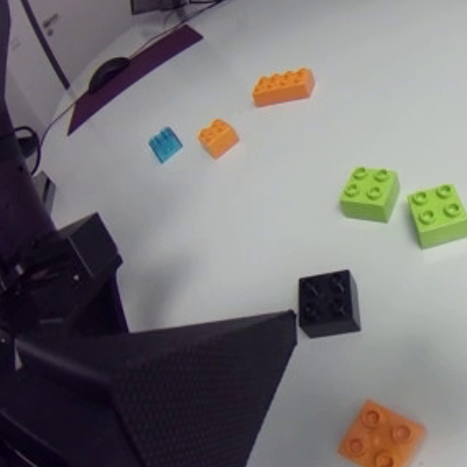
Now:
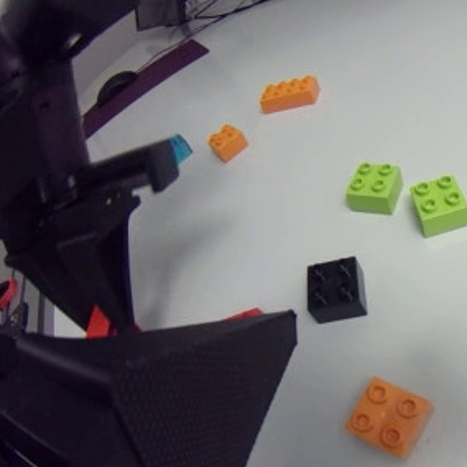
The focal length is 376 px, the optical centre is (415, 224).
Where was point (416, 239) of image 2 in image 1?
[413, 250]
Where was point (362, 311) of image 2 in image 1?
[356, 327]
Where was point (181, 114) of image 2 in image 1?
[172, 104]
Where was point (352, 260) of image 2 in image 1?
[346, 274]
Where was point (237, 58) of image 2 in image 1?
[231, 46]
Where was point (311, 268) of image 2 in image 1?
[303, 282]
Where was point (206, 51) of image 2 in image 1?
[200, 38]
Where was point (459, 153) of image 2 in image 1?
[459, 158]
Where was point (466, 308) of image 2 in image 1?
[463, 326]
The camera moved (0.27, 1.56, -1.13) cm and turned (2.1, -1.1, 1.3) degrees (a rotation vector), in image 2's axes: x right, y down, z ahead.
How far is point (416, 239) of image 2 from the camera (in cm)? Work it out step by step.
In image 1: (413, 250)
Lens distortion: small
With the camera's turn undone = (413, 250) rotated by (-2.1, 1.1, -1.3) degrees = (421, 264)
Disparity in y = 264 - 239 = 25 px
Pixels from centre = 264 - 224 = 40 px
Depth = (focal length * move down - pixels from centre * move ahead) / disparity = (376 * 1.56 - 40 * (-1.13)) / 25 = (586.56 - (-45.2)) / 25 = 631.76 / 25 = 25.3 cm
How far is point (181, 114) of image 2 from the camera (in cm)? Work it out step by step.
In image 1: (172, 104)
Lens distortion: too large to triangulate
Depth: about 45.4 cm
